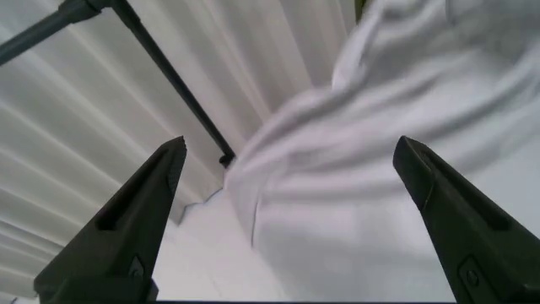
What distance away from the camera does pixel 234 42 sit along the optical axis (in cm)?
105.1

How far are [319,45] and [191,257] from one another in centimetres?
119.4

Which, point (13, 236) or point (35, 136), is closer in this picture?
point (35, 136)

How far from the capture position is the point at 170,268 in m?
1.404

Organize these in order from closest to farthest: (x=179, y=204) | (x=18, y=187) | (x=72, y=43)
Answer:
1. (x=72, y=43)
2. (x=18, y=187)
3. (x=179, y=204)

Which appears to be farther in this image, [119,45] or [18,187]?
[18,187]

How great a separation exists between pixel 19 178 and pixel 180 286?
84.9cm

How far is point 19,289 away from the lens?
1.597 m

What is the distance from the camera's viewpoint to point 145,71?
41.48 inches

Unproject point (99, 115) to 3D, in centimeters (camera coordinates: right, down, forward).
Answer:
(-68.6, -16.0, 110.1)

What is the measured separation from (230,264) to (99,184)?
2.398 ft

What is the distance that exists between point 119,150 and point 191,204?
544mm

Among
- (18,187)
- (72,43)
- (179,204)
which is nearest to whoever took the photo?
(72,43)

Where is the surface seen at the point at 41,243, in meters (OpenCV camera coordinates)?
(-1.145, 0.452, 1.367)

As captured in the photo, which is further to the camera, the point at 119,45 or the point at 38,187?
the point at 38,187

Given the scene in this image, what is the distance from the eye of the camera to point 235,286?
1.201 metres

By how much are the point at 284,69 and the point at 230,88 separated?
0.253m

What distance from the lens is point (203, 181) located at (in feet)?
4.968

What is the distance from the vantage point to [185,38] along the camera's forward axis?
100.4 cm

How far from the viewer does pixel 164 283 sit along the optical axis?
1.361 meters

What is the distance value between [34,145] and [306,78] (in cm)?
117.0

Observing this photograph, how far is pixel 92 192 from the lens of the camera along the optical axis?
129.9cm

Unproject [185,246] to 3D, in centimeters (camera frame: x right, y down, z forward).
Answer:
(-44.2, 49.3, 146.0)
